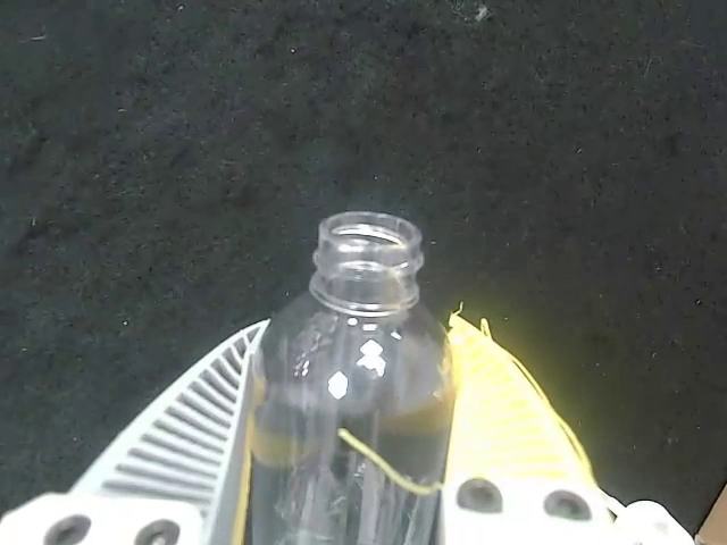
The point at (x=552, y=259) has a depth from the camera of 21 cm.
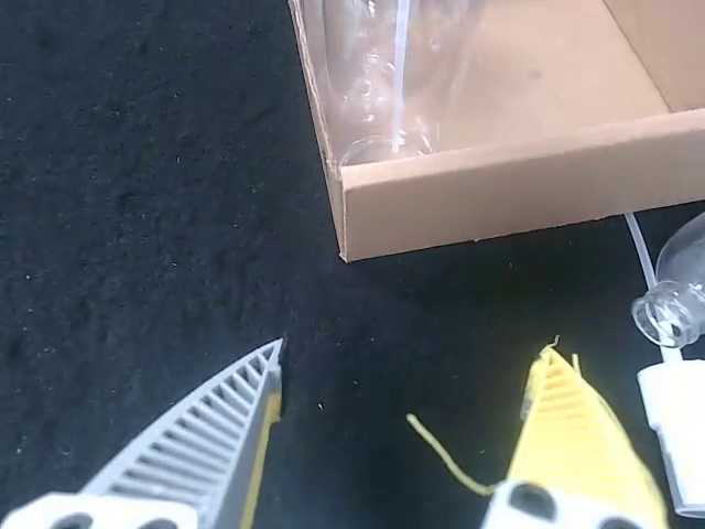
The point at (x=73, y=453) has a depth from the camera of 16 cm.
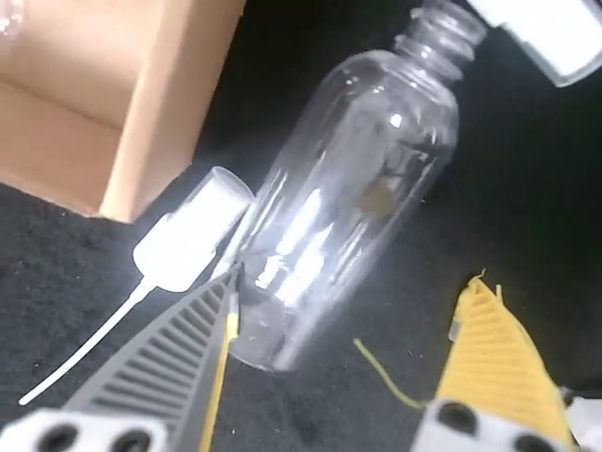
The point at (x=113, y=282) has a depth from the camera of 18 cm.
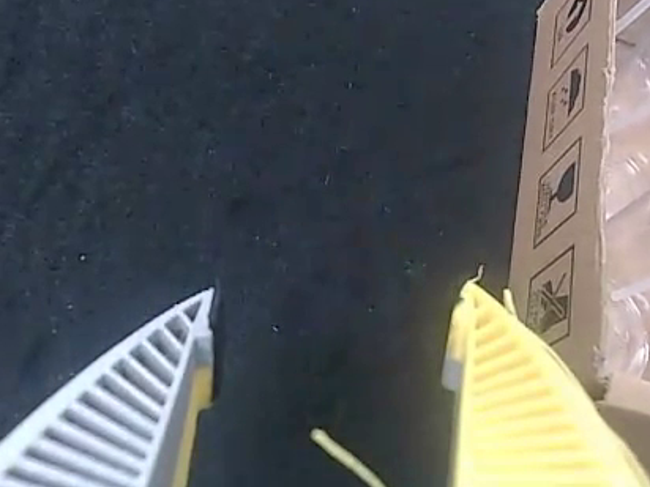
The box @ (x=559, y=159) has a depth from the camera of 19 cm.
